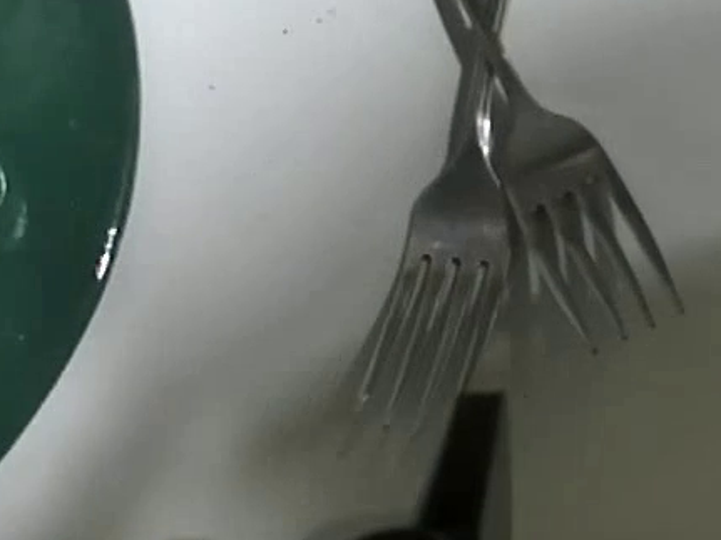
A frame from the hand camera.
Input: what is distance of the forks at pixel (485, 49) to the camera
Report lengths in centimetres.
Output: It's roughly 28.5 centimetres from the lens.
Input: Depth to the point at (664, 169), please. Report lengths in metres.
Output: Estimated at 0.266 metres.
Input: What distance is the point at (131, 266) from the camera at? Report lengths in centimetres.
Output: Looks like 29.5 centimetres.
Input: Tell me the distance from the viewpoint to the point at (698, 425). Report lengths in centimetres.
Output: Roughly 24.8 centimetres.
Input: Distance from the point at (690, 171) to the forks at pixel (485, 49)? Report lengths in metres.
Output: approx 0.056 metres
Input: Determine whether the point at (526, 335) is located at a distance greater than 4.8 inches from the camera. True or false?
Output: true
